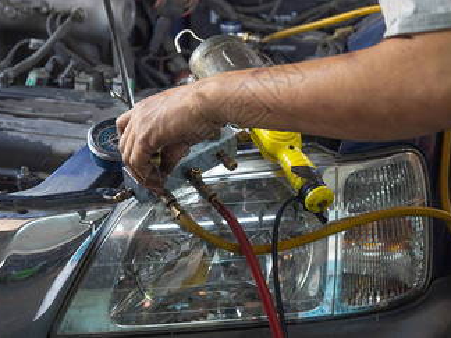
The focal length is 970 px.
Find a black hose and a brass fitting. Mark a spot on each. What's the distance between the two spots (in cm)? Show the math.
Black hose: pixel (41, 50), depth ≈ 183.8 cm
Brass fitting: pixel (203, 188), depth ≈ 118.2 cm
Offset in the image plane ≈ 39.0 cm
Depth offset = 183.8 - 118.2 = 65.6 cm
Distance = √(offset in the image plane² + depth offset²) = √(39.0² + 65.6²) = 76.3 cm
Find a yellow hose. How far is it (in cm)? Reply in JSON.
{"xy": [322, 22], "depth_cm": 171.5}
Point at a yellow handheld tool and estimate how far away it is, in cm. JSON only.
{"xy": [263, 138], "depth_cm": 124.1}
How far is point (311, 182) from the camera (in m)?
1.168
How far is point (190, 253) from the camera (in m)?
1.233
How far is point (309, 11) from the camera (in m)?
2.166
